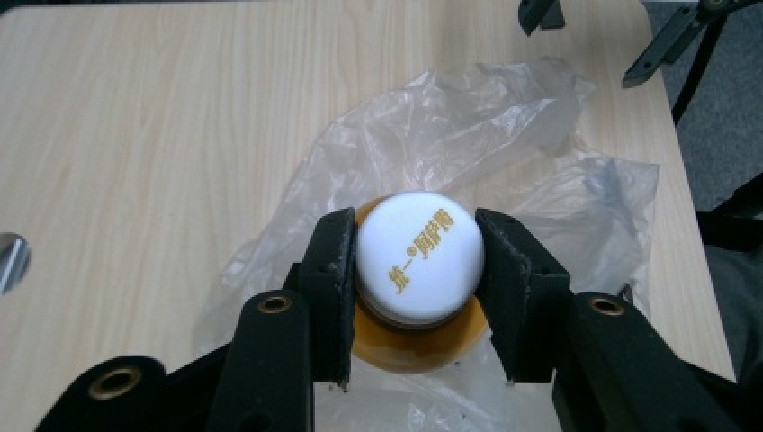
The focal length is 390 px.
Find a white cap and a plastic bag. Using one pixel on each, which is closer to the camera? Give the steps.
White cap: pixel (420, 252), depth ≈ 9.1 cm
Plastic bag: pixel (465, 135), depth ≈ 28.4 cm
Compare the depths: 9.1 < 28.4
Closer to the camera: white cap
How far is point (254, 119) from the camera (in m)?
0.323
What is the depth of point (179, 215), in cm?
29.9
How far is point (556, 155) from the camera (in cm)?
29.2
